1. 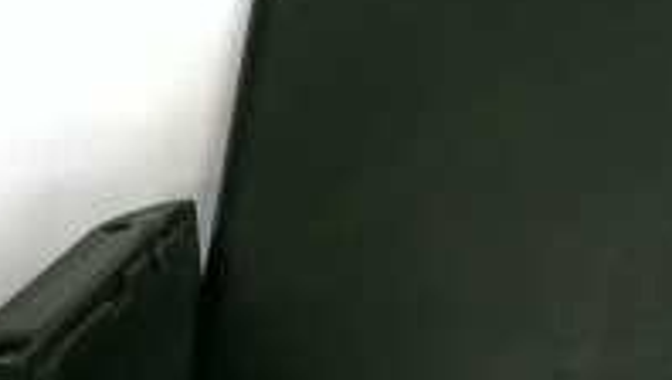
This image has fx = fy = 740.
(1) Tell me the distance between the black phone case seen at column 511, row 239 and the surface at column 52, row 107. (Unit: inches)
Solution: about 2.8 in
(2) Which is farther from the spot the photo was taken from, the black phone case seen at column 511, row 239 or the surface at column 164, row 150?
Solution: the surface at column 164, row 150
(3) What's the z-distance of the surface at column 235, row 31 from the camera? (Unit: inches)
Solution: about 4.3 in
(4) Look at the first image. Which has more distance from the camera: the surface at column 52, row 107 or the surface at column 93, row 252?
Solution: the surface at column 52, row 107
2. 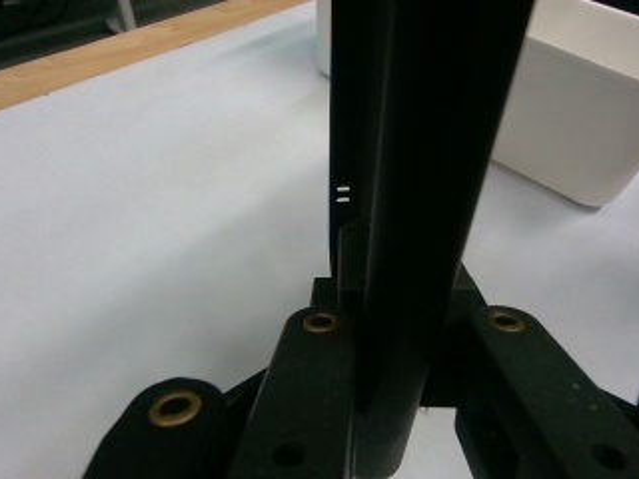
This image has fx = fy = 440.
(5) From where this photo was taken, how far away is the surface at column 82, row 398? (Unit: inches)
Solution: about 7.7 in
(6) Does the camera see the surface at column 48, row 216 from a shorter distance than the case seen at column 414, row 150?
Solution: no
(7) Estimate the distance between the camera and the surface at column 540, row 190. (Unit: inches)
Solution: about 12.0 in
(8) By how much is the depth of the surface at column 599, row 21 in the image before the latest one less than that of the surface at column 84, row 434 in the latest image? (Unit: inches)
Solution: 3.5 in
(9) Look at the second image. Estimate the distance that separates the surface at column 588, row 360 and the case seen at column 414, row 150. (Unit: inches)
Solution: about 8.8 in
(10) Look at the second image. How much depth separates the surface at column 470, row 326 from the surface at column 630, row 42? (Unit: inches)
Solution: about 9.1 in
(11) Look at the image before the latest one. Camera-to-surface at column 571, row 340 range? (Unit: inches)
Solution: about 3.3 in
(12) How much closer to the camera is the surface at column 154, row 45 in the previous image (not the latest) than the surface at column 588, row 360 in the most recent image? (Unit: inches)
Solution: 3.9 in
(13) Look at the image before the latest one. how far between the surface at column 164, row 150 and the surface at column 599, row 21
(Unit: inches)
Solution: about 2.5 in
